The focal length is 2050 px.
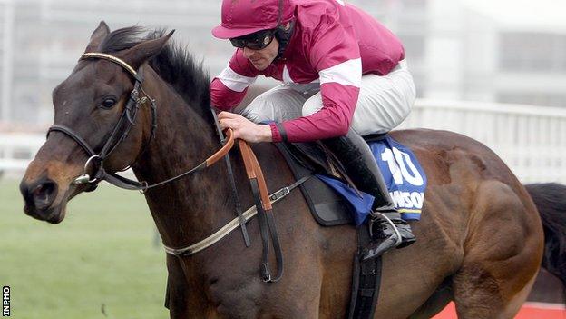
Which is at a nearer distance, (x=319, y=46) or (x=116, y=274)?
(x=319, y=46)

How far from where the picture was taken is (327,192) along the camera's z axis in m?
8.46

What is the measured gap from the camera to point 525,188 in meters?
10.6

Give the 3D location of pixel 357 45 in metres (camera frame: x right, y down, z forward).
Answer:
(0.31, -0.47, 8.47)

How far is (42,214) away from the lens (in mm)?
6832

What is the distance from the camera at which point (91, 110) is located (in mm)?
7172

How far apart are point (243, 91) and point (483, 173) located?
131 cm

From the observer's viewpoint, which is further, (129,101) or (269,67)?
(269,67)

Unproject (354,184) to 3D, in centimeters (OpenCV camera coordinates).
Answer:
(30, 11, 857)

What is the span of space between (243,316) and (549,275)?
3.58 m

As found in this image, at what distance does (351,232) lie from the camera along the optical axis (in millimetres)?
8477

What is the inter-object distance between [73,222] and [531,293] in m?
14.0

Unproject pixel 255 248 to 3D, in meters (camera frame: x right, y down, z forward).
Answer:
(-0.11, 0.34, 7.91)

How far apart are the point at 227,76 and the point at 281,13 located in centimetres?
118

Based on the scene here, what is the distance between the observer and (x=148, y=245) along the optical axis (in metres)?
20.6

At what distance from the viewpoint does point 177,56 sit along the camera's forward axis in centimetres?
815

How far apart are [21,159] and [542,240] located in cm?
2295

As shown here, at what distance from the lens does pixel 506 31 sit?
68.9m

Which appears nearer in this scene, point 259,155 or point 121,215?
point 259,155

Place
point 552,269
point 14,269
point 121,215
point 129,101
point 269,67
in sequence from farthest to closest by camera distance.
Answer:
point 121,215, point 14,269, point 552,269, point 269,67, point 129,101

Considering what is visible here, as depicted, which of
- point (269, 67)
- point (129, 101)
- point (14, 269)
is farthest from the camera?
point (14, 269)

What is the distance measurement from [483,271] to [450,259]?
33cm

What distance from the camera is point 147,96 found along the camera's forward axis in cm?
760
